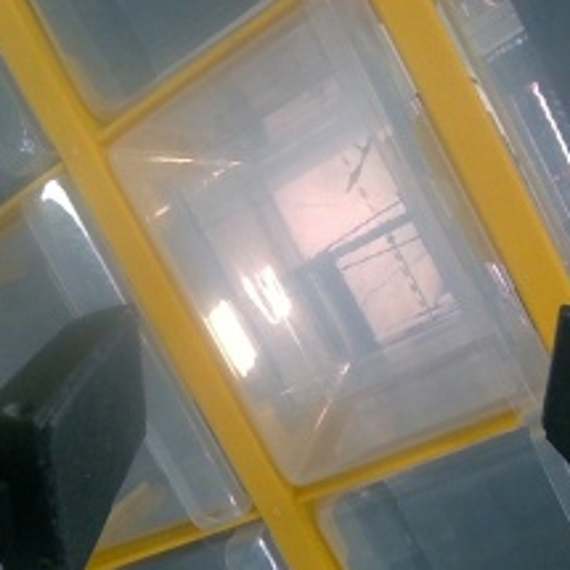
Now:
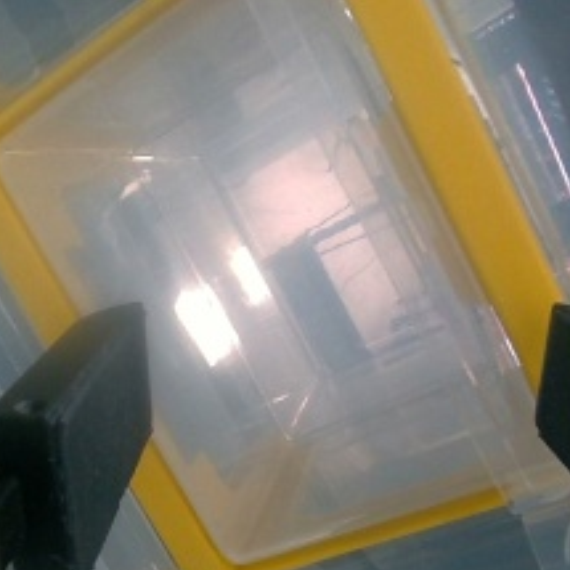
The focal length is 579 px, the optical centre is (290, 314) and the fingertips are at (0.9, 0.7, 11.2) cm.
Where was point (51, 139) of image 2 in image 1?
[150, 144]
